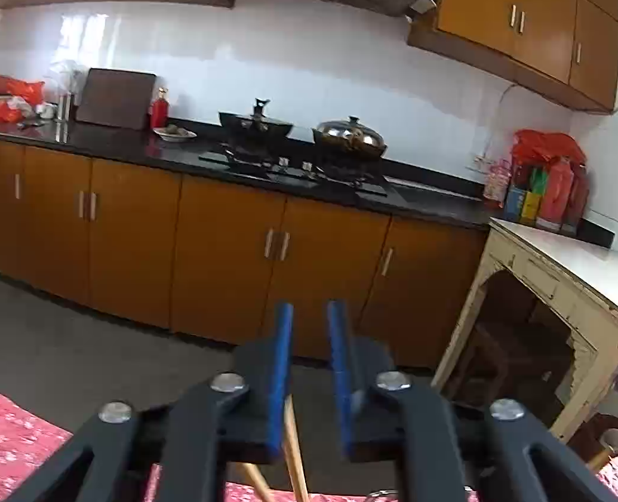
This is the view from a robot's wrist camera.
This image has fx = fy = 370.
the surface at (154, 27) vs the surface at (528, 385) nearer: surface at (528, 385)
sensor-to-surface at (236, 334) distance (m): 1.4
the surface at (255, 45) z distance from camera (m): 1.5
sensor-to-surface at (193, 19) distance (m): 1.5
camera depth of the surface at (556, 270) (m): 0.8
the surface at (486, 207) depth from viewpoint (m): 1.6
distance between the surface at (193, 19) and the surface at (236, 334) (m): 1.5
